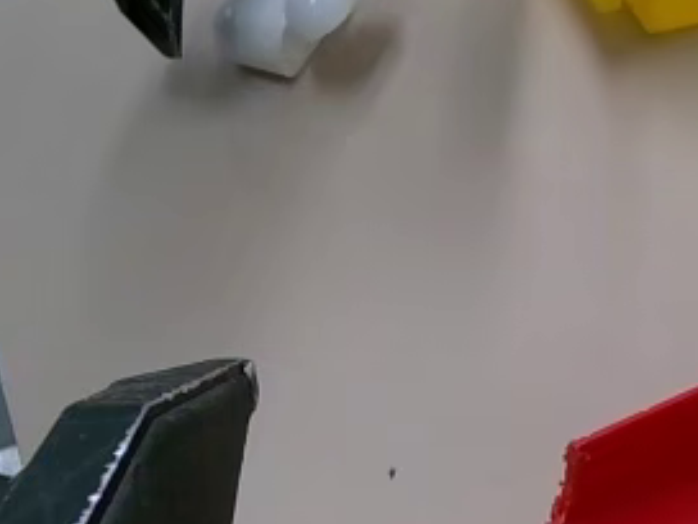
Tell me if the spot at 647,517 is nearer to the camera than 50 centimetres. Reply YES or NO. -> YES
Tell me if the spot at 517,204 is nearer to the camera than 10 centimetres. Reply YES or NO. -> NO
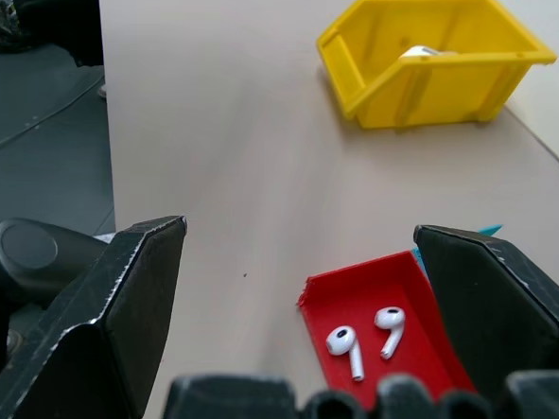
Tell me if the spot at 513,287 is nearer to the camera than 3 centimetres. Reply YES or NO. -> NO
Tell me if the spot at 38,255 is nearer to the camera than 70 centimetres. Reply YES or NO. -> YES
